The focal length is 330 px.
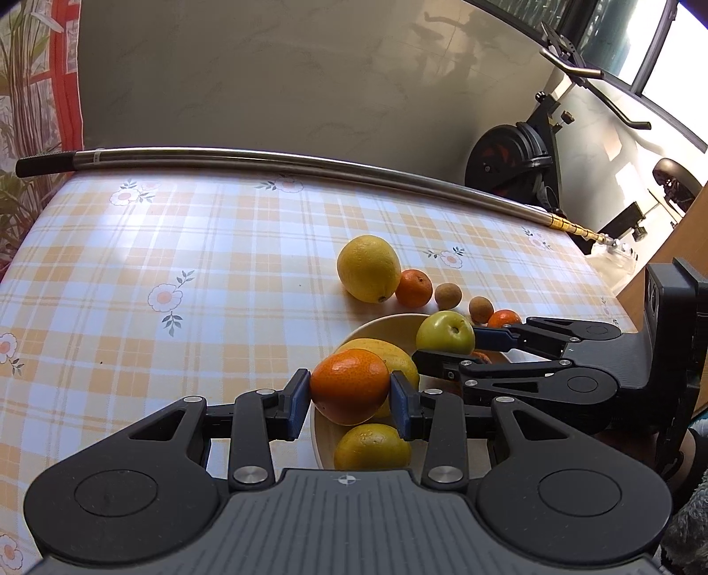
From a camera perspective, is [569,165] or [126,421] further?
[569,165]

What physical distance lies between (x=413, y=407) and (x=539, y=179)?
4.225ft

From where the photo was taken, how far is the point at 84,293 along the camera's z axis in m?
0.224

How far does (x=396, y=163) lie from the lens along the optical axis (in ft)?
4.965

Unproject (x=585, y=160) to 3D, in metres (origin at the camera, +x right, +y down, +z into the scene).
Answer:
(1.025, -0.602, 1.074)

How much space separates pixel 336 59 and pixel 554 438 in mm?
1417

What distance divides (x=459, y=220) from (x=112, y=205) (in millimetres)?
474

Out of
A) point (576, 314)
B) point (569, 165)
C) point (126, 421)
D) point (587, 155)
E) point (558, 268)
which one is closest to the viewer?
point (126, 421)

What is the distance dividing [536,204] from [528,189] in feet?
0.248

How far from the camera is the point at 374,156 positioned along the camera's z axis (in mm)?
1463

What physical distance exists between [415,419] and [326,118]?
4.711 ft

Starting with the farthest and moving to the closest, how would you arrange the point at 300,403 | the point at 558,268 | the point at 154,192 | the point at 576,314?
1. the point at 558,268
2. the point at 576,314
3. the point at 154,192
4. the point at 300,403

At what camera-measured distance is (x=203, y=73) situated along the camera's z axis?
997 millimetres

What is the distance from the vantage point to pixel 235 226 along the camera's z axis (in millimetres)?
332

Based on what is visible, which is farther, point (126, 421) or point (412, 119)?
point (412, 119)

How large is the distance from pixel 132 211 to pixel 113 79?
1220 millimetres

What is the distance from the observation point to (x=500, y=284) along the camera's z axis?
39.4 centimetres

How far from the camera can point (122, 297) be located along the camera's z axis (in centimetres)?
23.7

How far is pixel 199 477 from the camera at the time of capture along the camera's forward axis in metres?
0.056

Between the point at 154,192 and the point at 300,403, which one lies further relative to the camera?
the point at 154,192

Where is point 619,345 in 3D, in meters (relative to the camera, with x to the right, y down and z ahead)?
(0.182, 0.031, 0.166)

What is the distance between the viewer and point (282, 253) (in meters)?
0.323

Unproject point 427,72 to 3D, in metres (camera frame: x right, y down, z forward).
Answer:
(0.338, -0.979, 1.159)
